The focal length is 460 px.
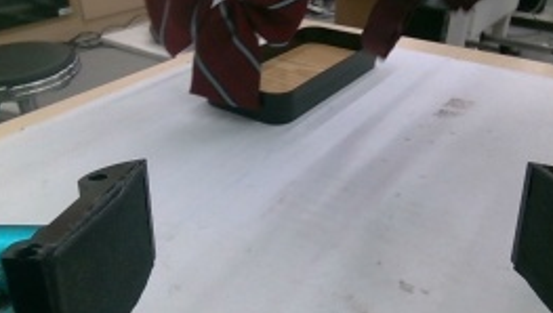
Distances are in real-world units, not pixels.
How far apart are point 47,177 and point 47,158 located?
29 millimetres

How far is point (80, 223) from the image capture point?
0.238 feet

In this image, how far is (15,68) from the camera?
116.7cm

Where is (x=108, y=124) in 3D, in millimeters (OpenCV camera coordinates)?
(-146, -27, 401)

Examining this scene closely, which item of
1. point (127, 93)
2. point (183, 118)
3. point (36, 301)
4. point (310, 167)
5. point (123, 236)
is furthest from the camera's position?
point (127, 93)

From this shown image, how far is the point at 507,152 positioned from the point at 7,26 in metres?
2.709

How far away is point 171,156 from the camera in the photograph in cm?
35.5

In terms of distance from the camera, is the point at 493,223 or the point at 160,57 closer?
the point at 493,223

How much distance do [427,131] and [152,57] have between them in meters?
2.244

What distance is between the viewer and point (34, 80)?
3.704 feet

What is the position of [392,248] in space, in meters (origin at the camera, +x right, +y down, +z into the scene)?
(0.067, 0.054, 0.263)

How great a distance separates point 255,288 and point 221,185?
99mm

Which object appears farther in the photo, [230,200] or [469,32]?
[469,32]

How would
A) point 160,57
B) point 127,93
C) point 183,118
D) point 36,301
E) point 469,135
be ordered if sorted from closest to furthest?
point 36,301, point 469,135, point 183,118, point 127,93, point 160,57

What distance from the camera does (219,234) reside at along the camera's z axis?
0.910 ft

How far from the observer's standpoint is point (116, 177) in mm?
91

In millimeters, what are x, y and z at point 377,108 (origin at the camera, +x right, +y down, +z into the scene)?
(94, -45, 425)

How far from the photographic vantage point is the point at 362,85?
474 mm

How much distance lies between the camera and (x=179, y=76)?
495mm

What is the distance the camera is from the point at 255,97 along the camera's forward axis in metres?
0.386

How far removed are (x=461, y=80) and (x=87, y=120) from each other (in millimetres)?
378

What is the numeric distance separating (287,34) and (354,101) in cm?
10.7

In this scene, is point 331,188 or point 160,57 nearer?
point 331,188
